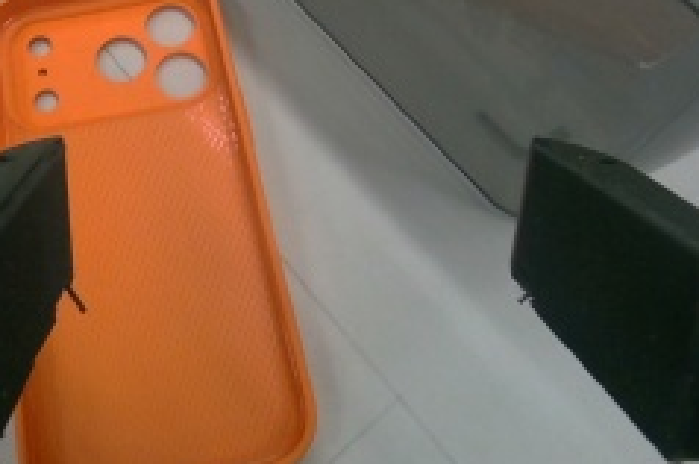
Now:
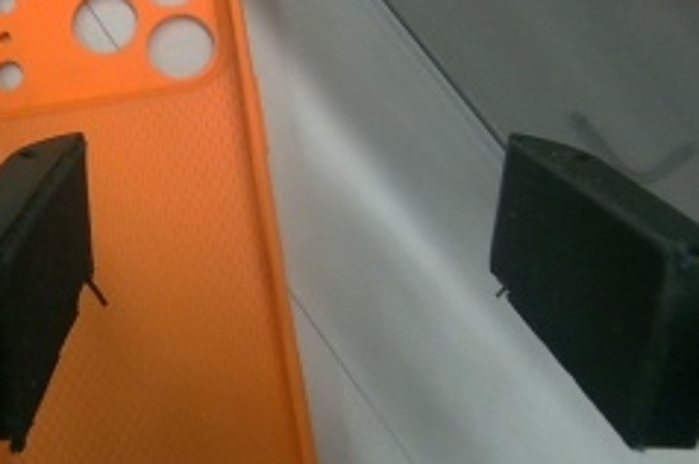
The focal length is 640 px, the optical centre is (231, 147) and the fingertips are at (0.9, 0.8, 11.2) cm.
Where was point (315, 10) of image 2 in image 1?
[282, 48]
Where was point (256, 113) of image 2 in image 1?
[245, 124]
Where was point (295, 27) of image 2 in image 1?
[268, 62]
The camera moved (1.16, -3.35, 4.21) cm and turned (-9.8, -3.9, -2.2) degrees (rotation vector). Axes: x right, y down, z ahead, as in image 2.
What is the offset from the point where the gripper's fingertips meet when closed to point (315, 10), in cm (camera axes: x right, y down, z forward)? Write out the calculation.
Same point in image 1: (282, 48)
Lens distortion: small
Corrected for the turn = (282, 48) rotated by (9.8, 3.9, 2.2) degrees = (336, -67)
Disparity in y = -67 - 10 = -77 px
Pixels from centre = -67 - 147 = -214 px
Depth = (focal length * move down - pixels from centre * move ahead) / disparity = (640 * (-3.35) - (-214) * 4.21) / (-77) = (-2144 - (-900.94)) / (-77) = -1243.06 / (-77) = 16.1 cm
Right of the camera = (x - centre x) * depth / focal length = (315 - 231) * 16.1 / 640 = 2.1 cm
Down from the camera = (y - centre y) * depth / focal length = (10 - 147) * 16.1 / 640 = -3.4 cm
From the fingertips = (right, down, depth) - fingertips = (2.1, -3.4, 16.1) - (0.9, 0.8, 11.2) = (1.2, -4.2, 4.9) cm
Between the fingers? no
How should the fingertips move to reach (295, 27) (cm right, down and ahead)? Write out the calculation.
Same point in image 1: (268, 62)
Lens distortion: small
Corrected for the turn = (268, 62) rotated by (9.8, 3.9, 2.2) degrees = (320, -52)
Disparity in y = -52 - 27 = -79 px
Pixels from centre = -52 - 147 = -199 px
Depth = (focal length * move down - pixels from centre * move ahead) / disparity = (640 * (-3.35) - (-199) * 4.21) / (-79) = (-2144 - (-837.79)) / (-79) = -1306.21 / (-79) = 16.5 cm
Right of the camera = (x - centre x) * depth / focal length = (295 - 231) * 16.5 / 640 = 1.6 cm
Down from the camera = (y - centre y) * depth / focal length = (27 - 147) * 16.5 / 640 = -3.1 cm
From the fingertips = (right, down, depth) - fingertips = (1.6, -3.1, 16.5) - (0.9, 0.8, 11.2) = (0.7, -3.9, 5.3) cm
Between the fingers? no
